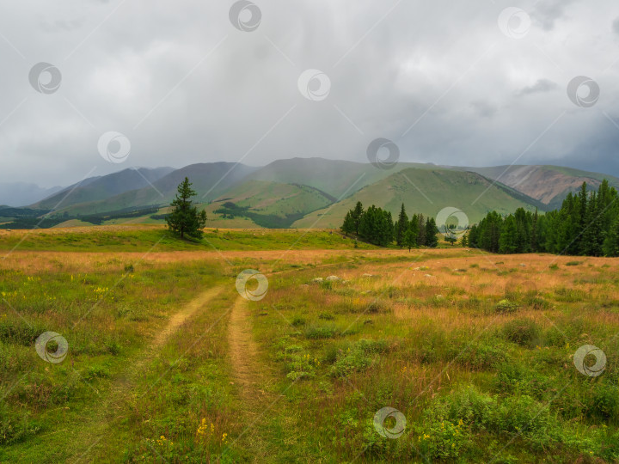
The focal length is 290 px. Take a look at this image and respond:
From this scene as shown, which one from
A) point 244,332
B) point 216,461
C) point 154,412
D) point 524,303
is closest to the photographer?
point 216,461

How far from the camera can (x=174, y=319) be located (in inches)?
508

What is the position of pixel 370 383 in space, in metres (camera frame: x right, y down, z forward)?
(1.35, 3.43, 6.66)

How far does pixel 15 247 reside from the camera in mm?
42717

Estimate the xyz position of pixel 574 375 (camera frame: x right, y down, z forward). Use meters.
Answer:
(5.94, 3.23, 6.79)

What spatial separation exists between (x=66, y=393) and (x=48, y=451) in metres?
1.86

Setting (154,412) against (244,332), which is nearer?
(154,412)

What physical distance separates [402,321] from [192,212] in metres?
65.0

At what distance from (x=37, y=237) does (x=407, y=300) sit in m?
63.6

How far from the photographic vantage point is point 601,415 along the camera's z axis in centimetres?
562

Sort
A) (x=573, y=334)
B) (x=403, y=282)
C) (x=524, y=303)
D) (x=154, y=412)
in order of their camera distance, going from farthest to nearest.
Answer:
(x=403, y=282), (x=524, y=303), (x=573, y=334), (x=154, y=412)

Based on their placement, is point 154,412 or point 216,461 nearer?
point 216,461

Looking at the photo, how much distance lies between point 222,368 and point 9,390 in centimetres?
442

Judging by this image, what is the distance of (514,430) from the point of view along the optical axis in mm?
5225

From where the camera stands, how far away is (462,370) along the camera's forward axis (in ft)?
24.9

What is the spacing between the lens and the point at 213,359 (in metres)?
8.73

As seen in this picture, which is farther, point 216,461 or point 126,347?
point 126,347

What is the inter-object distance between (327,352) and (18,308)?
11713 millimetres

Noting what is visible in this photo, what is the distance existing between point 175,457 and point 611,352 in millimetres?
9428

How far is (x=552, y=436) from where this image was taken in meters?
4.87

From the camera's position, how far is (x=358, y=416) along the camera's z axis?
5.81 m

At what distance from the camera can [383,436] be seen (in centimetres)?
511

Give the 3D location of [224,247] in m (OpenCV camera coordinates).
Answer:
(-19.67, 3.80, 67.22)
